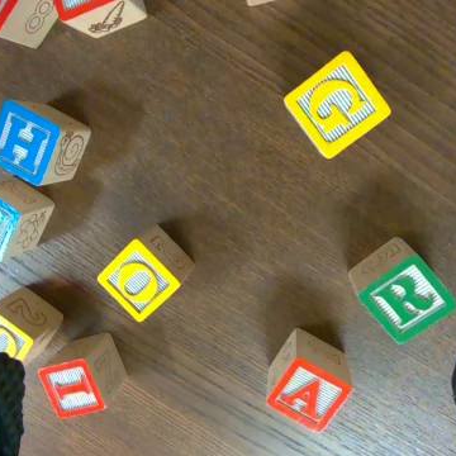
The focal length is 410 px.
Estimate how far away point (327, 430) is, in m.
0.226
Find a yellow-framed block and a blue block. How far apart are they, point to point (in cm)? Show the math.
Yellow-framed block: at (137, 261), depth ≈ 19.0 cm
Blue block: at (27, 133), depth ≈ 18.5 cm
Difference in the image plane ≈ 7.6 cm
Depth difference = 19.0 − 18.5 = 0.5 cm
Distance = √(difference in the image plane² + depth difference²) = √(7.6² + 0.5²) = 7.6 cm
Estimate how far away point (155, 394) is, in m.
0.240
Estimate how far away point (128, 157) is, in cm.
21.2
